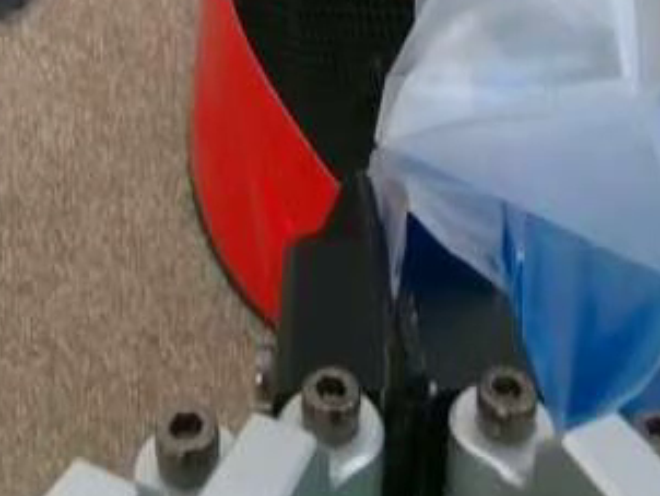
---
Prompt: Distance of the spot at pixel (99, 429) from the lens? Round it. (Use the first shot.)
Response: 34 centimetres.

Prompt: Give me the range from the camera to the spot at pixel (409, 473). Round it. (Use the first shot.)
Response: 10 centimetres.

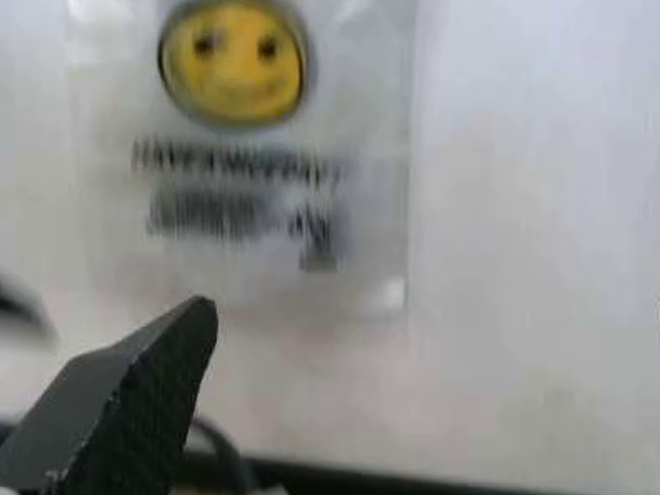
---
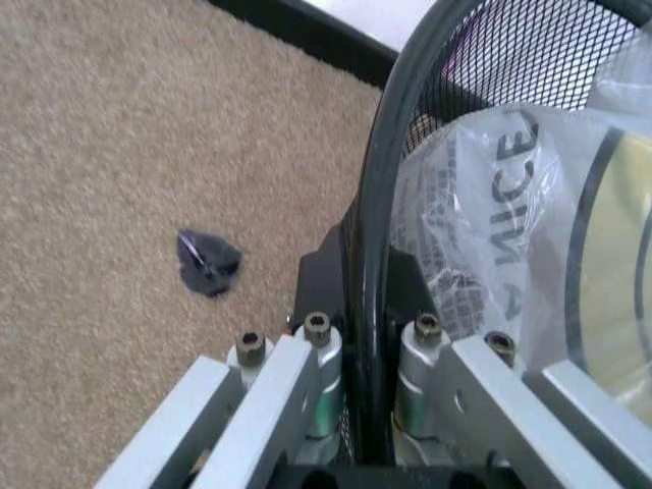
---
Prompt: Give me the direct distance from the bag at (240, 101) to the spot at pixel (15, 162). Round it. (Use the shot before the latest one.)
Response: 27 centimetres.

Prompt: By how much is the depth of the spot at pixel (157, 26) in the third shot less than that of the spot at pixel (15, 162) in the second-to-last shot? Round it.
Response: 24 centimetres.

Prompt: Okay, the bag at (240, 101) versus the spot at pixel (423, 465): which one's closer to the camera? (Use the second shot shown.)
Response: The bag at (240, 101).

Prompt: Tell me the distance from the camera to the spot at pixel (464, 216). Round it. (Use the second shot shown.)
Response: 51 centimetres.

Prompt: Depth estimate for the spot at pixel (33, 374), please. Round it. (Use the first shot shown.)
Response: 34 centimetres.

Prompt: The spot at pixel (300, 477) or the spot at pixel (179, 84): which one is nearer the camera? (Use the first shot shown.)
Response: The spot at pixel (300, 477).

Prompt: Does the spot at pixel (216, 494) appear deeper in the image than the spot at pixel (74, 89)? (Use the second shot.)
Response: Yes.

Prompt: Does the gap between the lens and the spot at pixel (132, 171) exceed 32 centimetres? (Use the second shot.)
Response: Yes.

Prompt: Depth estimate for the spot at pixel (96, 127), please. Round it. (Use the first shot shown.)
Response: 38 centimetres.

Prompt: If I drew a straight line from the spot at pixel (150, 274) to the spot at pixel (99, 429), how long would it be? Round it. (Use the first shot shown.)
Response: 6 centimetres.

